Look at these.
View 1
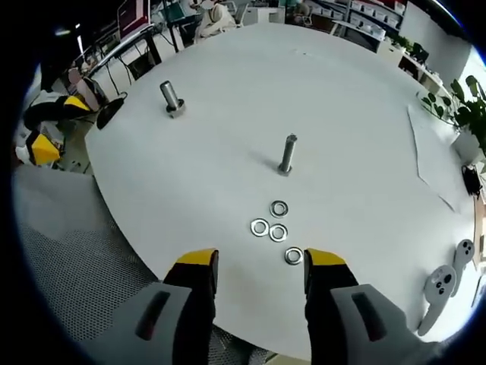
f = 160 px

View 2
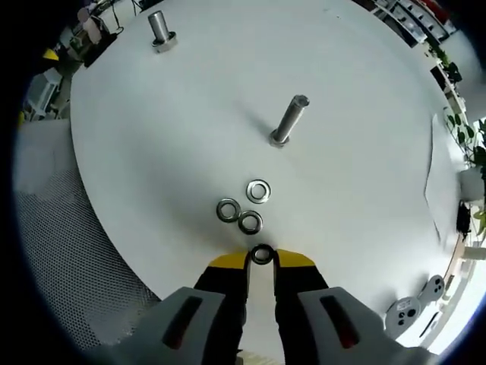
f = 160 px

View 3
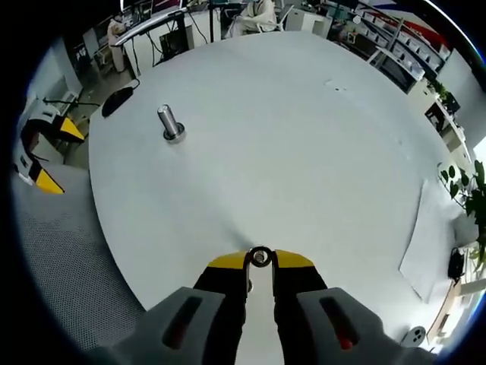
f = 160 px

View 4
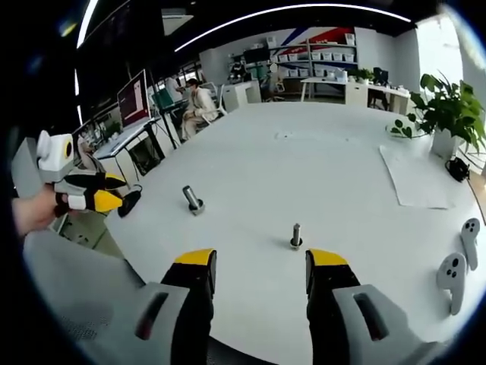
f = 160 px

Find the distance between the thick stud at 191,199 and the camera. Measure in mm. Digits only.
317
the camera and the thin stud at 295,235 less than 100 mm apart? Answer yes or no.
no
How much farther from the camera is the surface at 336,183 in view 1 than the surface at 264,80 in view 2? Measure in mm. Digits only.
35
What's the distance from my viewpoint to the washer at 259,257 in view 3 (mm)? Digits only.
121
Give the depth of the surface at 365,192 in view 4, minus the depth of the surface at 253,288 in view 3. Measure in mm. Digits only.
131
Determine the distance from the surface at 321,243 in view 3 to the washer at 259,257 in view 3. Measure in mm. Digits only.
108
